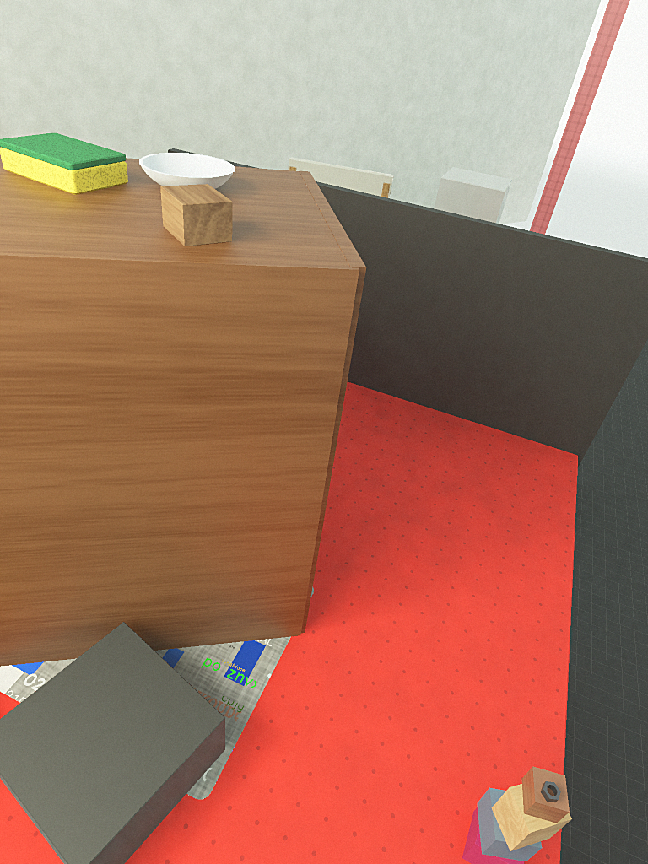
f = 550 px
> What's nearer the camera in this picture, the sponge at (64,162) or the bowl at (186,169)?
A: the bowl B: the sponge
B
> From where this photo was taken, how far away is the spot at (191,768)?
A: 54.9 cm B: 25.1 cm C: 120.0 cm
A
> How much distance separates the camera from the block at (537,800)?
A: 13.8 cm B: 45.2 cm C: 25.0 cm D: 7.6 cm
B
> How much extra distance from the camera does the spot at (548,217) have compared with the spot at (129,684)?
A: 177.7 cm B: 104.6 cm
A
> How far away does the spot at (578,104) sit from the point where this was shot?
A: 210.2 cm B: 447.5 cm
A
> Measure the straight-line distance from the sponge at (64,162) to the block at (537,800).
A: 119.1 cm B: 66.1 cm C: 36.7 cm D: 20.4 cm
B
